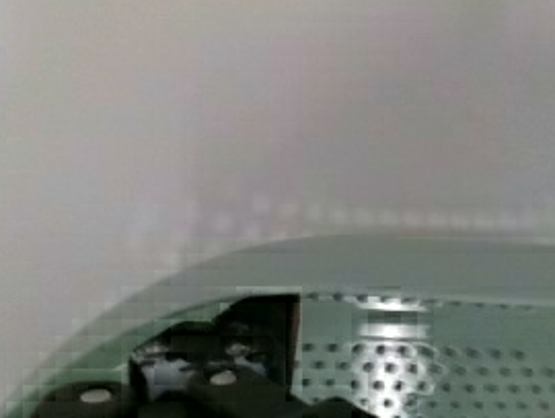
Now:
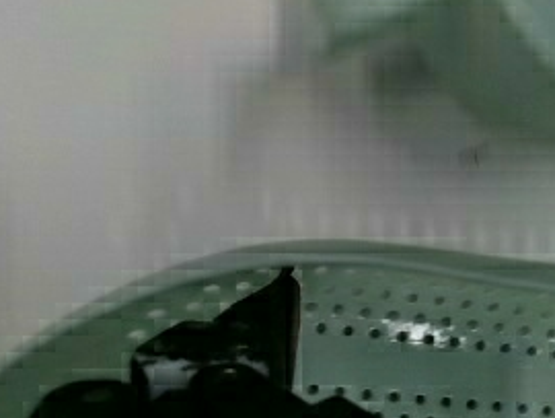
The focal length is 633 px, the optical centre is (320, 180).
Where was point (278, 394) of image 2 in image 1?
on the gripper
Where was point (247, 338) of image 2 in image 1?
on the gripper
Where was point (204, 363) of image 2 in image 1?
on the gripper
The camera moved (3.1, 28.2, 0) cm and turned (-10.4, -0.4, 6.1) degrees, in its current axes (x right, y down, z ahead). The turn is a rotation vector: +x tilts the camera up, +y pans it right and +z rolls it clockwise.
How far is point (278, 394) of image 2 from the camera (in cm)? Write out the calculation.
Match in image 1: it moves with the camera, so can't triangulate
Depth by eye ~ 9.8 cm
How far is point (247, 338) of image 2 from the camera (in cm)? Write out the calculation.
Match in image 1: it moves with the camera, so can't triangulate
Depth by eye ~ 12.3 cm
